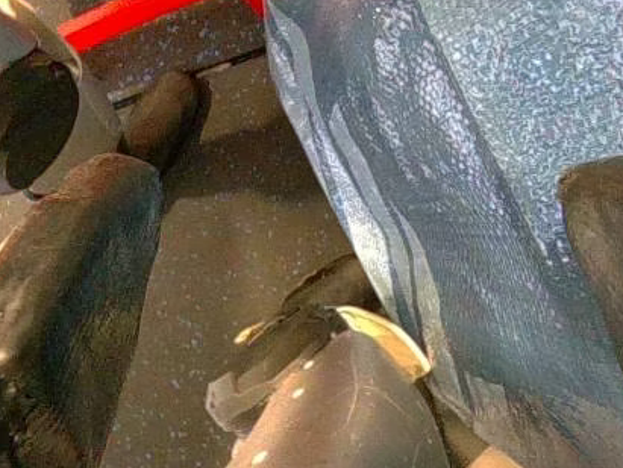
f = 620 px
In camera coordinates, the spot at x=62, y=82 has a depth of 35.4 cm.
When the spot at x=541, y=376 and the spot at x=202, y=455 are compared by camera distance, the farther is the spot at x=202, y=455.
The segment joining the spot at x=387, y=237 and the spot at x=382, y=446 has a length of 12.8 cm.
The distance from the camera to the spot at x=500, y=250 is 20.0 cm.
